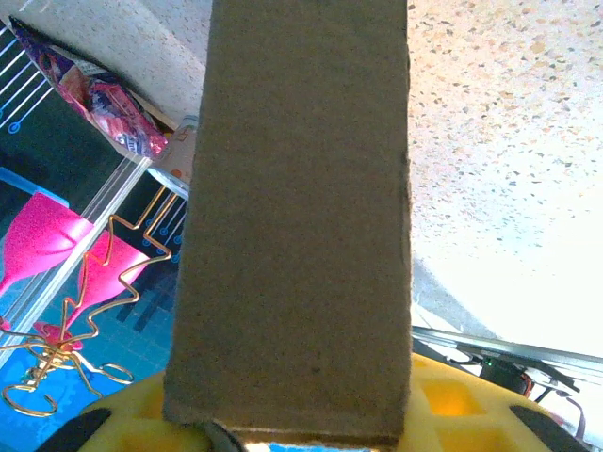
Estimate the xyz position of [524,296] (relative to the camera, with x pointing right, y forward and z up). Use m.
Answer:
(0.190, 0.314, -0.057)

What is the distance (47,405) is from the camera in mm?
736

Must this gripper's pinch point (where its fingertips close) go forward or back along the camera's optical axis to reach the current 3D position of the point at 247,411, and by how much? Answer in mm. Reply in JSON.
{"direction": "back", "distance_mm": 34}

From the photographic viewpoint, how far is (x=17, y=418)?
2.374ft

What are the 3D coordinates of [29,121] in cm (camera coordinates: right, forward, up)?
(-38.6, 51.5, 15.3)

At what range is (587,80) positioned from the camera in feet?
0.405

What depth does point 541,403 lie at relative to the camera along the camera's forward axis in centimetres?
58.8

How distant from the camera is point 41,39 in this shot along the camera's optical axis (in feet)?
1.172

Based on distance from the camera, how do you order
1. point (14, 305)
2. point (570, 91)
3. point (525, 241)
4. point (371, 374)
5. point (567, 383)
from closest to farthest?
point (371, 374)
point (570, 91)
point (525, 241)
point (567, 383)
point (14, 305)

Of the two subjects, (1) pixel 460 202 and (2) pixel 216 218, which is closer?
(2) pixel 216 218

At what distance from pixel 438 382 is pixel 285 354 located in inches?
1.26

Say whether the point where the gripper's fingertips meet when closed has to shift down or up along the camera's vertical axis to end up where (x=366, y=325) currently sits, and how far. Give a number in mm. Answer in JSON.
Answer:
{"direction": "up", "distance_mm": 19}

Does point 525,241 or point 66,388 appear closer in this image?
point 525,241

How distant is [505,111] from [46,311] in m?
0.895

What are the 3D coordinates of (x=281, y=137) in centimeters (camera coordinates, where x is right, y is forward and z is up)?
(-0.4, 6.8, 1.7)

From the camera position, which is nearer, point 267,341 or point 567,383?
point 267,341

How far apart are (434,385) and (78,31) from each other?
1.259 ft

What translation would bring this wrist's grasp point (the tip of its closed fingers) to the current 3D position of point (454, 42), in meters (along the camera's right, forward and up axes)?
(0.056, 0.044, 0.105)

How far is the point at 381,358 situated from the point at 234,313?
0.083 feet

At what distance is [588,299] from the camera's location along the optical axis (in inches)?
10.16

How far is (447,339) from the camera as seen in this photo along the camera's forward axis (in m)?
0.666

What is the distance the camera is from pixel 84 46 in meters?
0.338

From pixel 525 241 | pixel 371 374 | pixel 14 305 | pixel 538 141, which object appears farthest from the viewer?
pixel 14 305

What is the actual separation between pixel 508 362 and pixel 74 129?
2.525ft

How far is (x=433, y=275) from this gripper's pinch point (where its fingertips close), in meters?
0.329

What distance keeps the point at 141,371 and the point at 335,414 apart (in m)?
0.840

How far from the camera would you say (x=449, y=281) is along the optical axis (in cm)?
38.2
